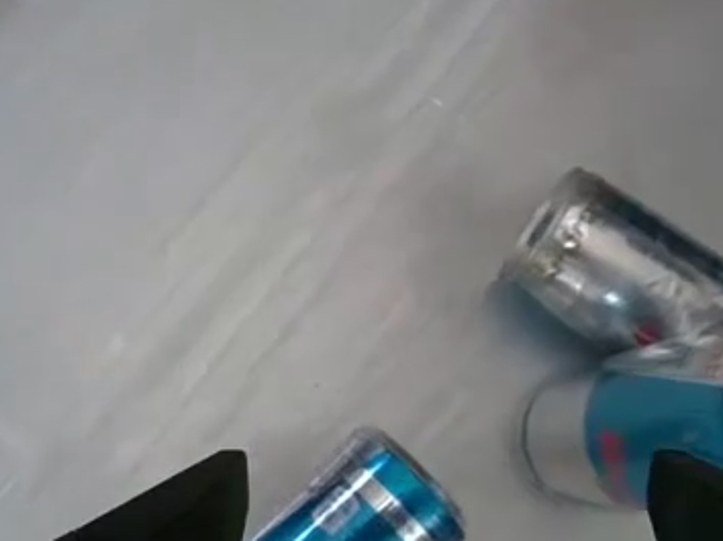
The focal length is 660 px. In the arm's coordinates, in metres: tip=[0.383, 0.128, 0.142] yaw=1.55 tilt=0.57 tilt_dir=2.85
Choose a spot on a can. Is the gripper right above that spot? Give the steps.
Can: at (364, 535)
Spot straight below the gripper: (364, 486)
Gap right in the image ≈ 0.000 m
Gap up in the image ≈ -0.014 m
Image right, in the arm's axes = (cos(yaw), sin(yaw)) = (cos(1.55), sin(1.55)) = (0.021, 1.000)
Image up, in the arm's axes = (-sin(yaw), cos(yaw)) = (-1.000, 0.021)
Move = gap right × image right + gap up × image up = 0.000 × (0.021, 1.000) + (-0.014) × (-1.000, 0.021) = (0.014, 0.000) m
Goal = tip + move = (0.383, 0.128) + (0.014, 0.000) = (0.397, 0.128) m
Length of the move = √(0.014² + 0.000²) = 0.014 m
Lined up (within 0.02 m)? 0.014 < 0.02, so yes
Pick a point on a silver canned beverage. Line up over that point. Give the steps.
Silver canned beverage: at (632, 282)
Spot straight below the gripper: (364, 486)
Gap right in the image ≈ 0.091 m
Gap up in the image ≈ 0.068 m
Image right, in the arm's axes = (cos(yaw), sin(yaw)) = (cos(1.55), sin(1.55)) = (0.021, 1.000)
Image up, in the arm's axes = (-sin(yaw), cos(yaw)) = (-1.000, 0.021)
Move = gap right × image right + gap up × image up = 0.091 × (0.021, 1.000) + 0.068 × (-1.000, 0.021) = (-0.066, 0.092) m
Goal = tip + move = (0.383, 0.128) + (-0.066, 0.092) = (0.317, 0.220) m
Length of the move = √((-0.066)² + 0.092²) = 0.113 m
Lined up before moving (within 0.02 m)? 0.113 ≥ 0.02, so no
